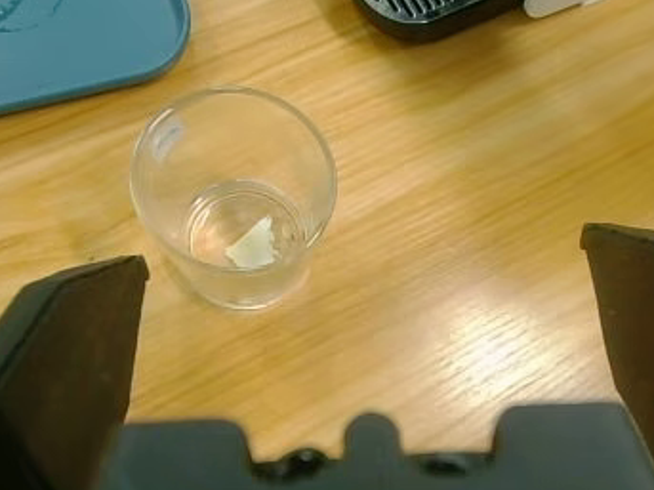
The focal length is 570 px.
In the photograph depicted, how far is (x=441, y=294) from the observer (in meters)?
0.288

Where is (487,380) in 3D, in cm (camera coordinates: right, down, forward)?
(8.1, 6.8, 27.8)

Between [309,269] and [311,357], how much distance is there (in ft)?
0.142

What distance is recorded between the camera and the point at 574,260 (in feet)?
0.994

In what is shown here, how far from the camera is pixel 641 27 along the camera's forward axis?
354 mm

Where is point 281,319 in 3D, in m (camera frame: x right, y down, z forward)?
(-0.022, 0.036, 0.275)

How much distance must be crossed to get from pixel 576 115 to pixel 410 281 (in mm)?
144

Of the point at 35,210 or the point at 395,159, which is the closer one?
the point at 35,210

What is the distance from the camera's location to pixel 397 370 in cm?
27.4

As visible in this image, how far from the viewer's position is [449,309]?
0.286 metres

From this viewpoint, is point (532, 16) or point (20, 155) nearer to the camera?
point (20, 155)

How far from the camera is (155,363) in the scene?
26.3 cm

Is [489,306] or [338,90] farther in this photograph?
[338,90]

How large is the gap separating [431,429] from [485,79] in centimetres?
19.9

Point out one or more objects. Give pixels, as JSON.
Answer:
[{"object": "clear empty glass cup", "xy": [233, 197]}]

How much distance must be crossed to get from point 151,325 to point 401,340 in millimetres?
120

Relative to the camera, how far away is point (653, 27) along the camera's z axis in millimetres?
355

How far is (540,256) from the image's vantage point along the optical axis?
30.1 cm
